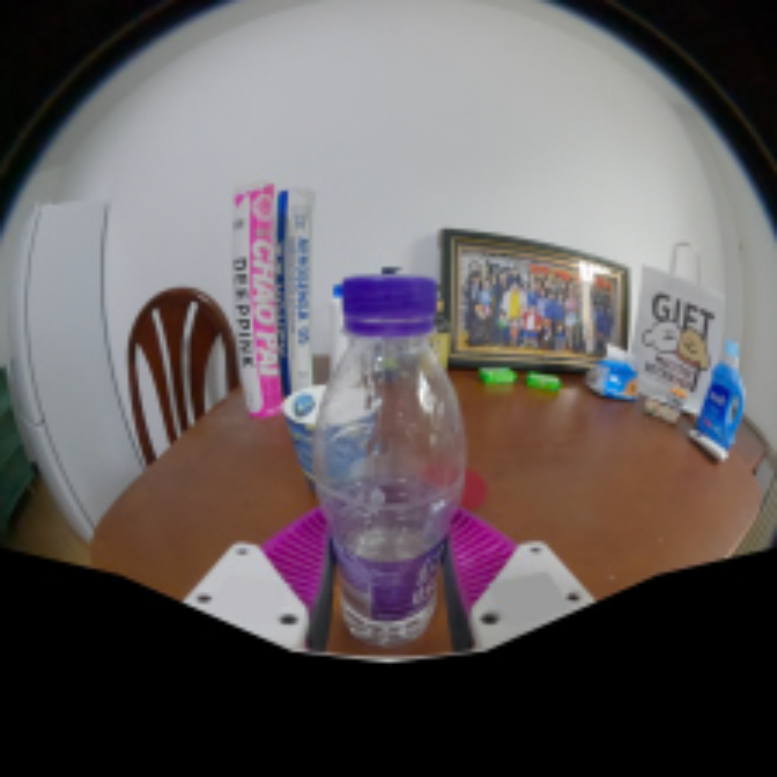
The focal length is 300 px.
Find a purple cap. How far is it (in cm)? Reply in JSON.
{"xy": [386, 306], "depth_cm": 8.5}
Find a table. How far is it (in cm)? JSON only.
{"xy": [591, 470], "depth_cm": 35.2}
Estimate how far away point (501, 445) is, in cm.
42.3
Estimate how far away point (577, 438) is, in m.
0.43
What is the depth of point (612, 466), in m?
0.35
